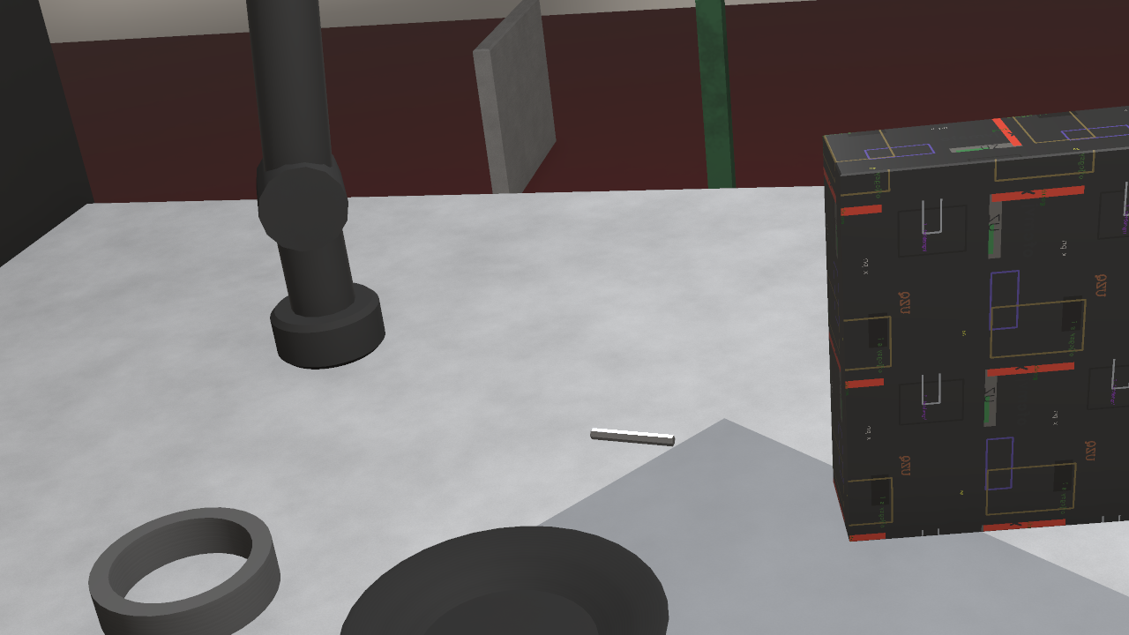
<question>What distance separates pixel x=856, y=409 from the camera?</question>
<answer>68.7 cm.</answer>
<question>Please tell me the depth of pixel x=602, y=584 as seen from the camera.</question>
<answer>69.6 cm.</answer>
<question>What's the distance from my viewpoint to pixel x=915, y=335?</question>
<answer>66.9 cm.</answer>
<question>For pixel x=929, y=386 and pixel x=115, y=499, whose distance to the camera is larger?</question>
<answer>Pixel x=115, y=499.</answer>
